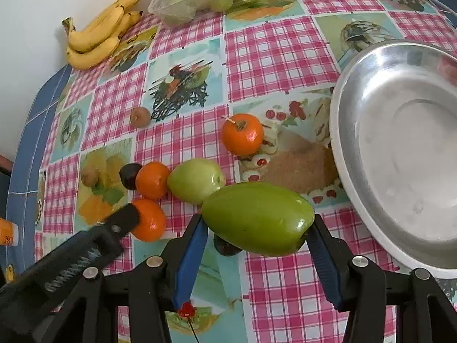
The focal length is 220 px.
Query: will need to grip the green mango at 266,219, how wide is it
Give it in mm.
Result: It's about 35 millimeters across.
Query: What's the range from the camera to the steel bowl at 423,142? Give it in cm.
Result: Approximately 16.7 centimeters.
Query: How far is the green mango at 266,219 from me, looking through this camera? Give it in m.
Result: About 0.096 meters from the camera.
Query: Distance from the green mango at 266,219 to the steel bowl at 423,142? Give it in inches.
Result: My estimate is 7.0 inches.
